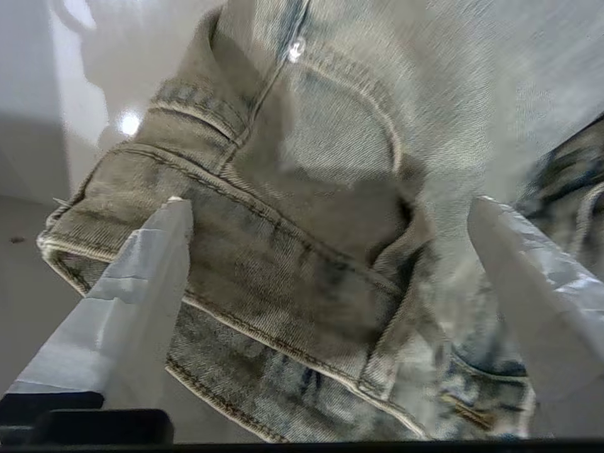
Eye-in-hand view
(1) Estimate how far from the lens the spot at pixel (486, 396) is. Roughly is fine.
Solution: 7 in
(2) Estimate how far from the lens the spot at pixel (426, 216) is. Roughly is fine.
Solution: 6 in
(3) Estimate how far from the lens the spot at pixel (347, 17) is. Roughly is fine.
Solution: 6 in
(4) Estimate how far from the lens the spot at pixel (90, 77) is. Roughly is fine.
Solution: 9 in
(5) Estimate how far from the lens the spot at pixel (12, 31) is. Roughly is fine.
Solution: 9 in
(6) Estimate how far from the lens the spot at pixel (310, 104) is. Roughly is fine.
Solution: 6 in
